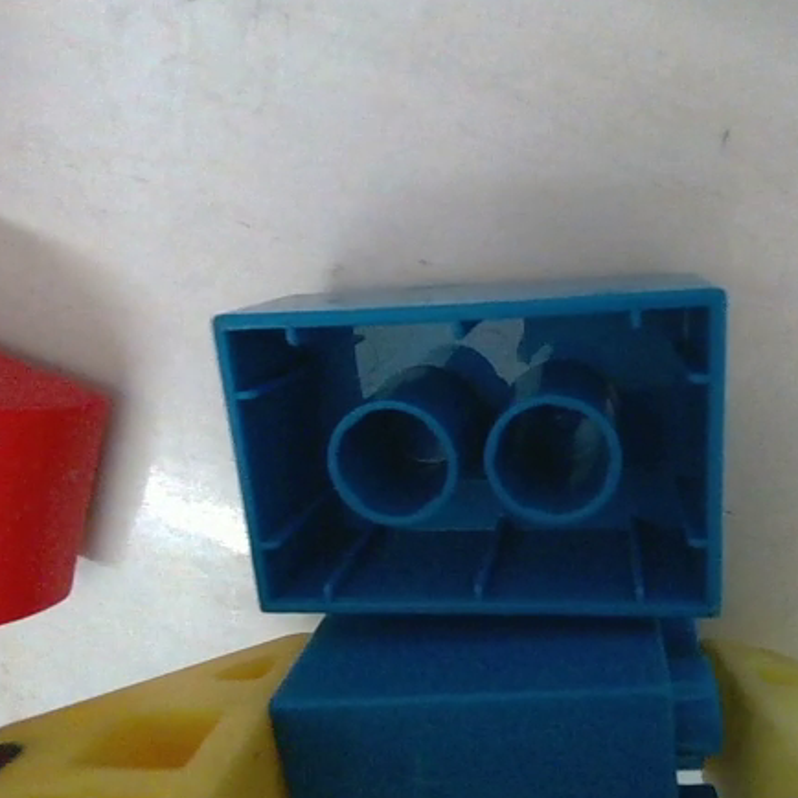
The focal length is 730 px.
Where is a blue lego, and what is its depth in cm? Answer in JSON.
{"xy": [475, 729], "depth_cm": 6.8}
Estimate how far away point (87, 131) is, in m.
0.088
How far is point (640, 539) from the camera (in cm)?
8.3
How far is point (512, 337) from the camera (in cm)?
8.7
